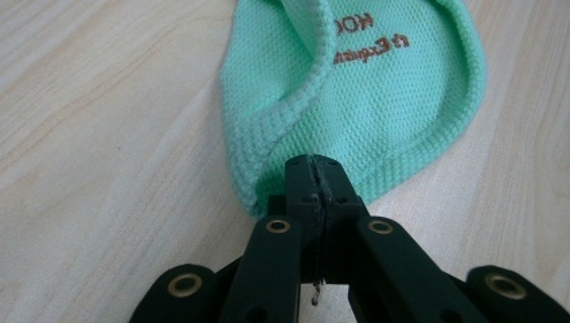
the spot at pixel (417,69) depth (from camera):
0.135 metres
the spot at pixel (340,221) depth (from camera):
0.074 metres
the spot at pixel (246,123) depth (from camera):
0.099 metres
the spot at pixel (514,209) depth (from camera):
0.125 metres
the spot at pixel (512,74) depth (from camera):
0.149 metres
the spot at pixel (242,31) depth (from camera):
0.125 metres
